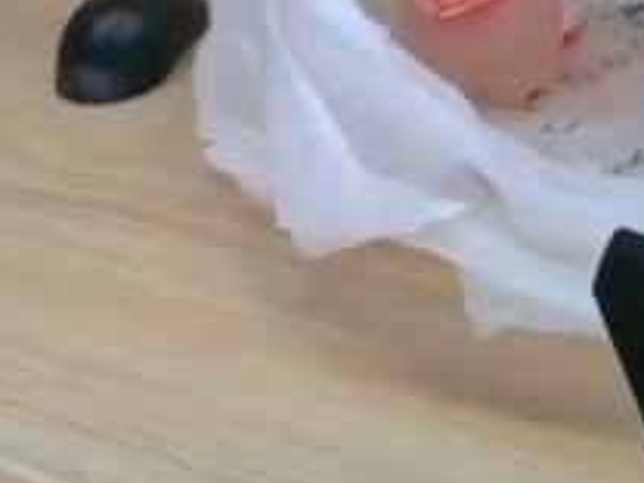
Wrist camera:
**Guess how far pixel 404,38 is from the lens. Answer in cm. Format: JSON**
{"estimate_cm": 40.7}

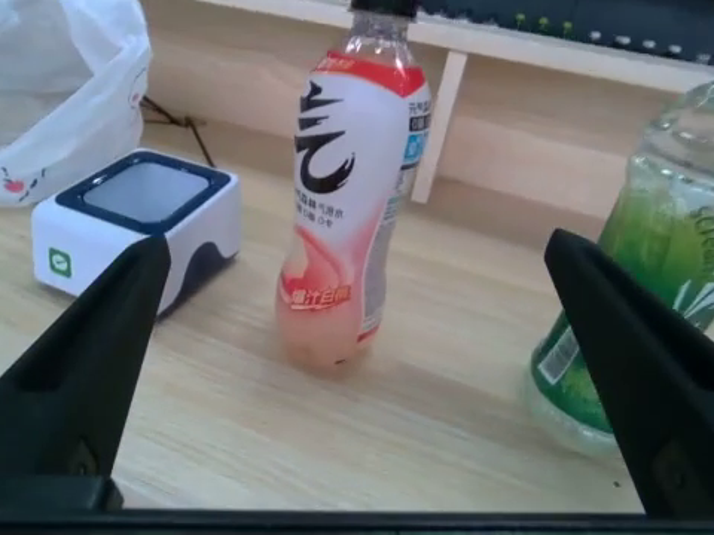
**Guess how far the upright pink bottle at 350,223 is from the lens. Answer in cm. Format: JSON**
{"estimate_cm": 24.5}

